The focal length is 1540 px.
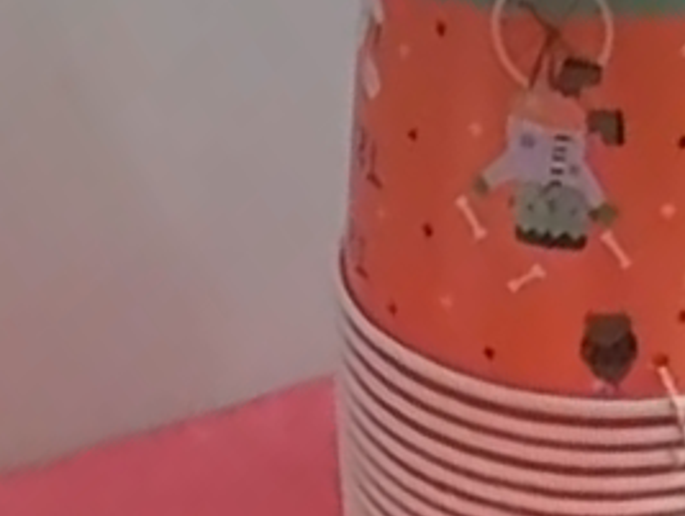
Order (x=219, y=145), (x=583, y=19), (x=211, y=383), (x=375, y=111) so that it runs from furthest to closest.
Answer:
1. (x=219, y=145)
2. (x=211, y=383)
3. (x=375, y=111)
4. (x=583, y=19)

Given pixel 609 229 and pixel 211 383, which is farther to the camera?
pixel 211 383

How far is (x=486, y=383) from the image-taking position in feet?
1.383

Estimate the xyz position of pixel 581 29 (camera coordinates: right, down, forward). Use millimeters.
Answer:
(58, -56, 372)

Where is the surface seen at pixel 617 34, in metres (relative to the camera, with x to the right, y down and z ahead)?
(0.067, -0.055, 0.371)

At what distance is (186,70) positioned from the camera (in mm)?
823

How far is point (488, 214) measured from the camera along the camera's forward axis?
40.2cm

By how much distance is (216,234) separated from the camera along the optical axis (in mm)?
835

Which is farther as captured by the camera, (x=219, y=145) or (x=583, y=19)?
(x=219, y=145)

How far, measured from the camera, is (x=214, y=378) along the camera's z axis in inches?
24.16

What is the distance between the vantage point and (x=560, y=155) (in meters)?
0.387

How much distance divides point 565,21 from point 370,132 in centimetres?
7.5

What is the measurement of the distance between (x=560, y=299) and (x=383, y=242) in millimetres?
59

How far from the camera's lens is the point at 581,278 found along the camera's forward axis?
0.398 m

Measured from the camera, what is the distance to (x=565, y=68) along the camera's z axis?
37.6 cm

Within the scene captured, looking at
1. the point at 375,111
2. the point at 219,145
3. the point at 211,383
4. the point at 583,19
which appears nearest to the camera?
the point at 583,19

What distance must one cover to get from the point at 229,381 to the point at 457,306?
0.229m

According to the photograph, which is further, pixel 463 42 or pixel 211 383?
pixel 211 383

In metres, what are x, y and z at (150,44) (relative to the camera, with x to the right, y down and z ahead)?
(-0.103, -0.114, 0.830)

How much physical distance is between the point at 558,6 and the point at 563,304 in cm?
8.0

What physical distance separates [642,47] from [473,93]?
0.148ft

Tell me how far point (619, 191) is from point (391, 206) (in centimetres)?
7.0

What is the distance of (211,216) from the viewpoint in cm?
82.5
